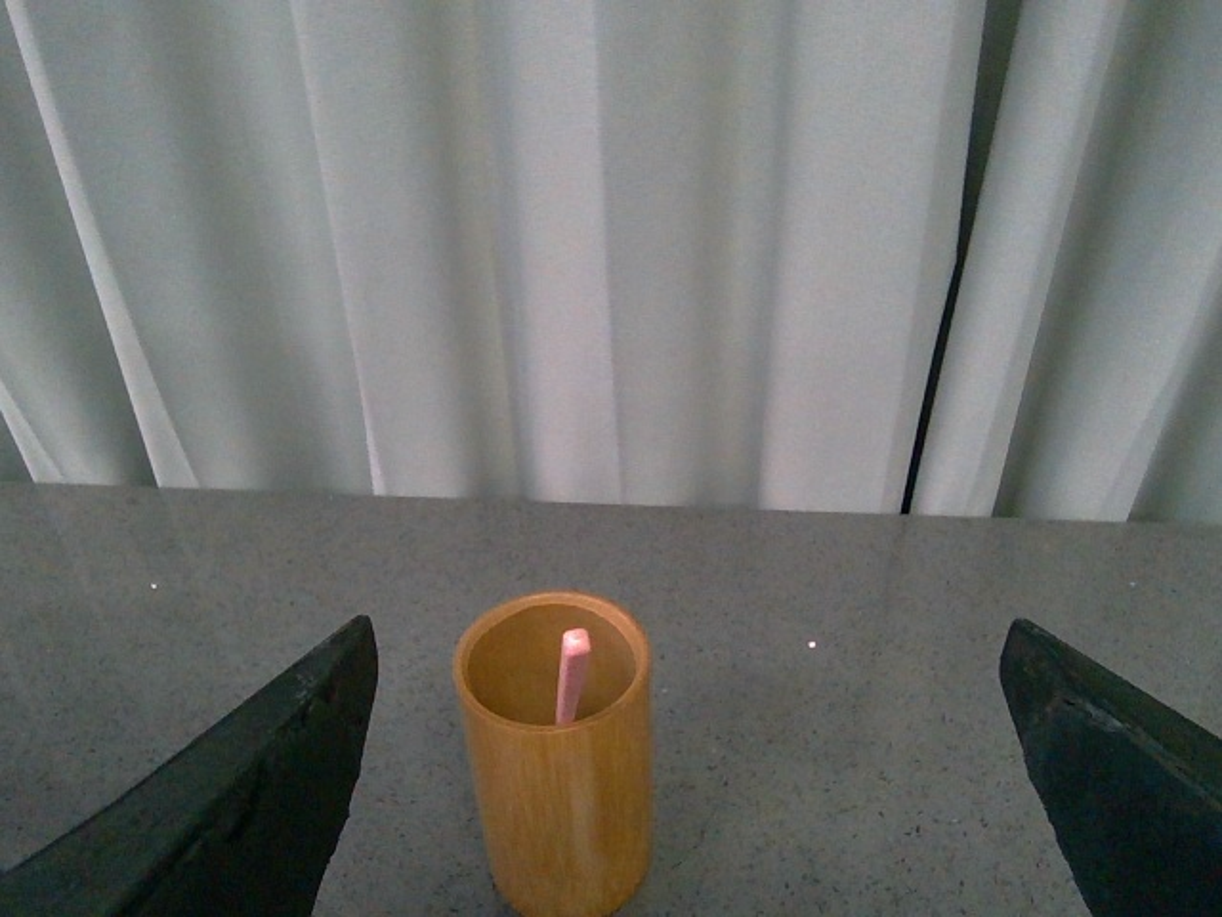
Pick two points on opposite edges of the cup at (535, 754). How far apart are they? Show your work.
Physical size ≈ 7.4 cm
Edge pixels: (468, 754), (650, 754)
Size in pixels = 650 - 468 = 182 px
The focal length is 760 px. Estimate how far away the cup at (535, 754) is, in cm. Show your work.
Distance from the camera = focal length * physical size / size in pixels = 760 * 7.4 / 182 = 30.9 cm
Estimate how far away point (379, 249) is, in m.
0.55
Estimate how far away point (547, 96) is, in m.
0.49
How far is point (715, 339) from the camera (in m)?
0.59
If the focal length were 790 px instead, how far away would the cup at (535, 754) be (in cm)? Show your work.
Distance from the camera = focal length * physical size / size in pixels = 790 * 7.4 / 182 = 32.1 cm
